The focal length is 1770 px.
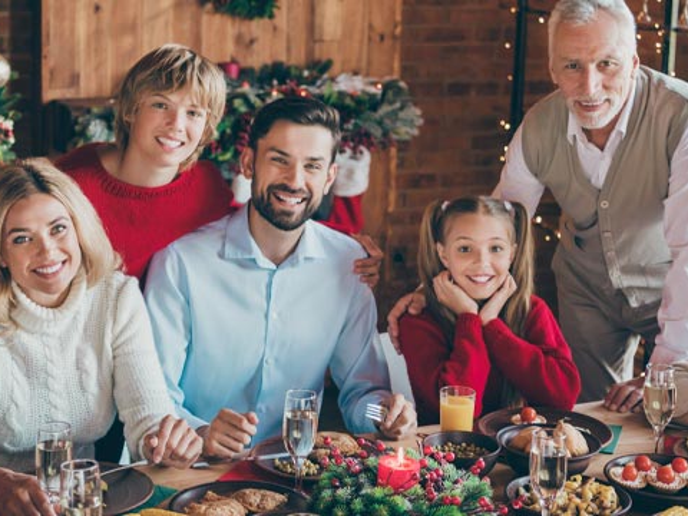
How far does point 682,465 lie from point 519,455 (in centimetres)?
29

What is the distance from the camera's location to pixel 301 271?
146 inches

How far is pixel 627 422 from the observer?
345 cm

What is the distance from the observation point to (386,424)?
3304 mm

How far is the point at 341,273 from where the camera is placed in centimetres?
376

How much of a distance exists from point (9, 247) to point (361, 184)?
2.76 m

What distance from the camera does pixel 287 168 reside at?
3.57 metres

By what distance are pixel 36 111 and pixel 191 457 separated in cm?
293

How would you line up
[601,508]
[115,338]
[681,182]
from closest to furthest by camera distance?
1. [601,508]
2. [115,338]
3. [681,182]

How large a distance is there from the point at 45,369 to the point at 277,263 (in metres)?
0.62

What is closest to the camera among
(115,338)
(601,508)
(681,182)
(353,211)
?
(601,508)

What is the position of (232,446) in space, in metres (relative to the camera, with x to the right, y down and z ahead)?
(-0.20, 0.33, 3.12)

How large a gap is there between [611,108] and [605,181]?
231 mm

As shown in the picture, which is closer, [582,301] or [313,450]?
[313,450]

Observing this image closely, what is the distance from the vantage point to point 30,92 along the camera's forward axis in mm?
5811

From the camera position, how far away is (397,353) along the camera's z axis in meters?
3.78

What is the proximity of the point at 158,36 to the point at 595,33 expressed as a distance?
2.33 m

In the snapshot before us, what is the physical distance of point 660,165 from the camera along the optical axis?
416 centimetres

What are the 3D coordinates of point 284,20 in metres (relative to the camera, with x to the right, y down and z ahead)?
(-0.20, -0.81, 6.08)

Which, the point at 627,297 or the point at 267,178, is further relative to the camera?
the point at 627,297

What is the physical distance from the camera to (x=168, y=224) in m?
3.99

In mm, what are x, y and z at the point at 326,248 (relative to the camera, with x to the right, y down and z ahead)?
(-38, -20, 3756)

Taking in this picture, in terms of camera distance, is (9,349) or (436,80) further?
(436,80)
